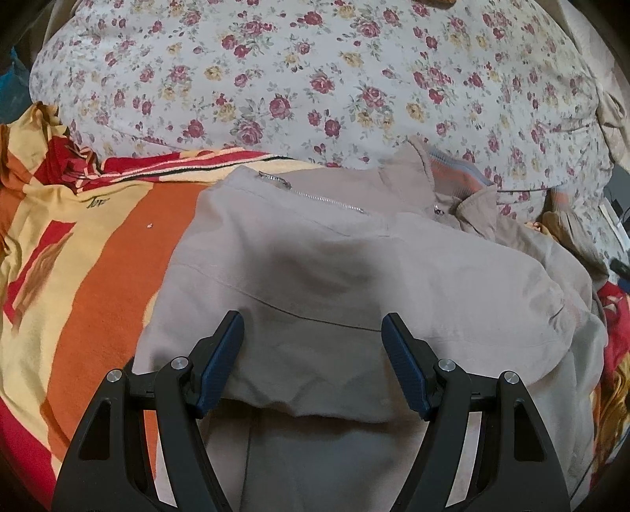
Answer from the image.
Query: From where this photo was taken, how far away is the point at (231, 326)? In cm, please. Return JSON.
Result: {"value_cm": 10}
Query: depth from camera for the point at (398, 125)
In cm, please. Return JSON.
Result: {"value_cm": 25}
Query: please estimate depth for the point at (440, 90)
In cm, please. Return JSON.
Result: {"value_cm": 24}
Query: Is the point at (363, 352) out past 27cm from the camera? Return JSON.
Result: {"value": false}
